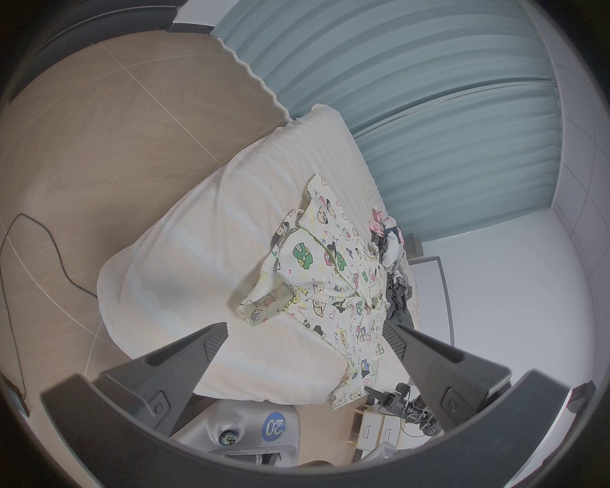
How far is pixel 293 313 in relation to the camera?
0.247 m

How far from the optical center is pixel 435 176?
131.3 cm

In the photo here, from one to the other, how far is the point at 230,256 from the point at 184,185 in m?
0.558

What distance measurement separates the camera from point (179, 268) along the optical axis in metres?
0.148

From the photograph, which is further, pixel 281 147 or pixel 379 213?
pixel 379 213

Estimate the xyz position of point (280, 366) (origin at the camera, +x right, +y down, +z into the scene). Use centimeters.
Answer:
(-3.4, 17.6, 20.1)

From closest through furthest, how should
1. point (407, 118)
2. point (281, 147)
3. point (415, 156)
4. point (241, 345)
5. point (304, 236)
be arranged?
point (241, 345), point (304, 236), point (281, 147), point (407, 118), point (415, 156)

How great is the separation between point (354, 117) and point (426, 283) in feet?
6.303

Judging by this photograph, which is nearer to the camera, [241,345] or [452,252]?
[241,345]

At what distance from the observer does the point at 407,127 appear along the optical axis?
1082 millimetres

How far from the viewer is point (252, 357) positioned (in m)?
0.175

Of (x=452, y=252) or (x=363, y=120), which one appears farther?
(x=452, y=252)

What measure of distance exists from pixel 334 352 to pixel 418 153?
171.5 centimetres

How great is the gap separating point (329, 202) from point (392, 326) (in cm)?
41.2

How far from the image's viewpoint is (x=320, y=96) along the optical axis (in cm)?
110.6

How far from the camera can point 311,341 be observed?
26.2cm

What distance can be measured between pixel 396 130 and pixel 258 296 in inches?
64.97

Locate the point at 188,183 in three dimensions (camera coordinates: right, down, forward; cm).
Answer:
(-45.6, -23.8, 54.8)

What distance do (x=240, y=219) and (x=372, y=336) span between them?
19.43 inches

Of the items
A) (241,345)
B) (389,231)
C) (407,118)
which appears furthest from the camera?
(407,118)

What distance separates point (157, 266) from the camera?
13.5cm

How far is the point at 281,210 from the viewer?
294 millimetres

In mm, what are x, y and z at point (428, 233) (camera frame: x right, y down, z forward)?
(1664, -136, 1894)
